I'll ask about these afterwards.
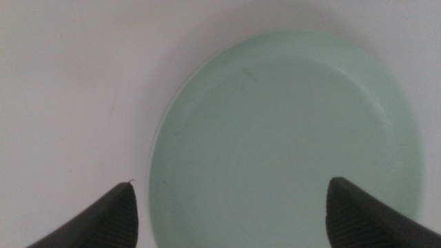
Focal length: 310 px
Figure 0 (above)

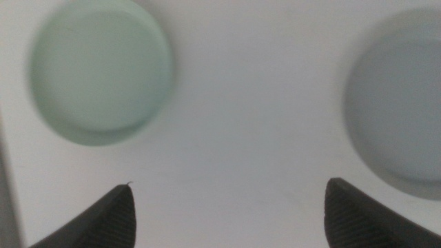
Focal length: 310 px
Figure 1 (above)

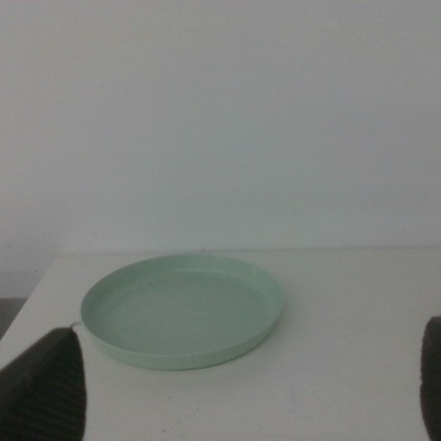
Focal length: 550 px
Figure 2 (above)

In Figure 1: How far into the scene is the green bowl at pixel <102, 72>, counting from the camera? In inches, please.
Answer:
about 15.6 inches
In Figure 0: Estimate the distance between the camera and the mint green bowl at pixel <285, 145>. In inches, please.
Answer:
about 8.4 inches
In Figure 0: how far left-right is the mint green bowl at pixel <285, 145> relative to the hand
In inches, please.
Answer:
right by 1.6 inches
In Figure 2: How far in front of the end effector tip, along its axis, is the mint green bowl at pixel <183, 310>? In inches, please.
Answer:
about 14.4 inches
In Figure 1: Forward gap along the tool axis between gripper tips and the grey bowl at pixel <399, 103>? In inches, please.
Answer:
about 9.2 inches
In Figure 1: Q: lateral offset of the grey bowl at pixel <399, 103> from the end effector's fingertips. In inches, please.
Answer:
right by 7.7 inches
